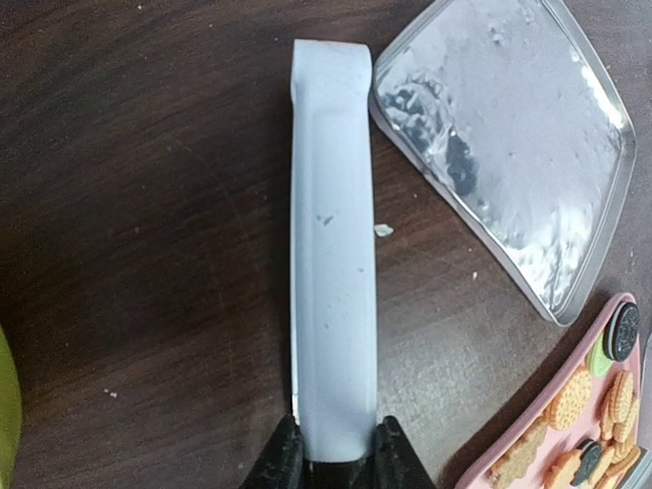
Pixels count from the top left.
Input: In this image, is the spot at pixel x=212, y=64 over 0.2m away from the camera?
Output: nope
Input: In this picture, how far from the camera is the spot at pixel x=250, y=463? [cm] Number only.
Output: 12.6
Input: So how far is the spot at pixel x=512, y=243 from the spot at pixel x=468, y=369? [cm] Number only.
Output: 6.8
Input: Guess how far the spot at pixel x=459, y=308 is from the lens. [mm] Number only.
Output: 154
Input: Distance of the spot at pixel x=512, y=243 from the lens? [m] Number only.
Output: 0.160
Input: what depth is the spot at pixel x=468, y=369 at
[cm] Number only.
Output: 16.0
